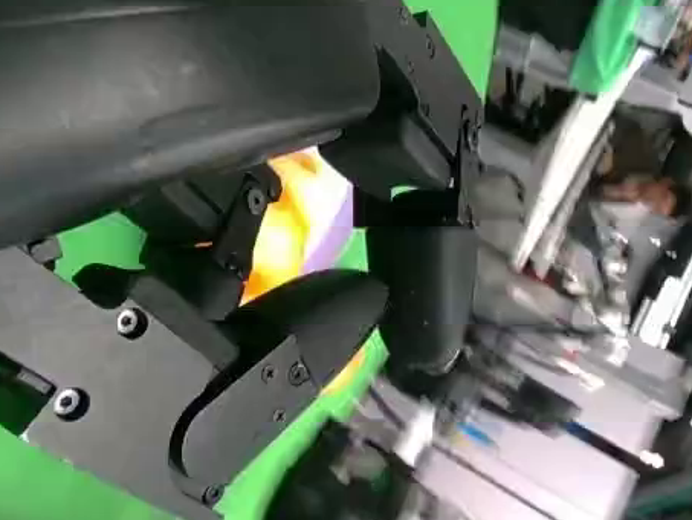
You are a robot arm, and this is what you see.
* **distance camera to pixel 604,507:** 353 centimetres
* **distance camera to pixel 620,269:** 228 centimetres
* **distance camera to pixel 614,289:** 227 centimetres
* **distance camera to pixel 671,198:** 282 centimetres
